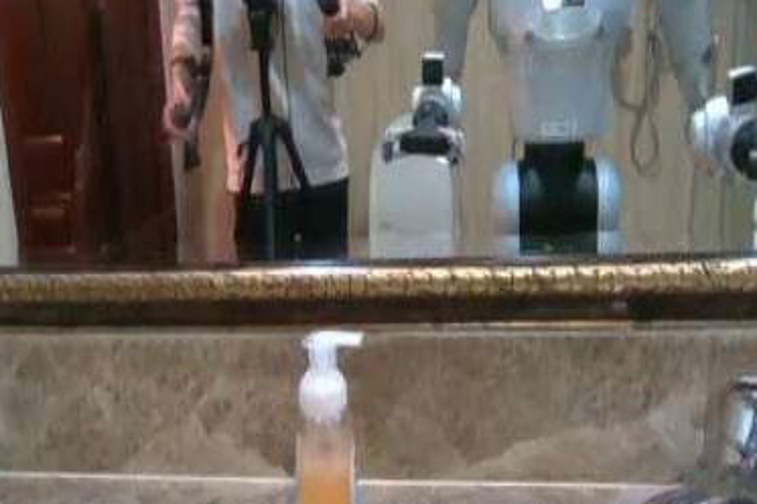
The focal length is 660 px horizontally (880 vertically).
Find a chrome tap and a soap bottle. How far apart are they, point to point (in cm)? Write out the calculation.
Chrome tap: pixel (739, 500), depth ≈ 53.5 cm
Soap bottle: pixel (325, 439), depth ≈ 54.7 cm
Gap in the image plane ≈ 34.0 cm
Depth gap = 54.7 - 53.5 = 1.2 cm
Distance = sqrt(gap in the image plane^2 + depth gap^2) = sqrt(34.0^2 + 1.2^2) = 34.0 cm
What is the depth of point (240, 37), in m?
1.66
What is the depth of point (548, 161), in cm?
128.7
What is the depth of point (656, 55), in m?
2.54
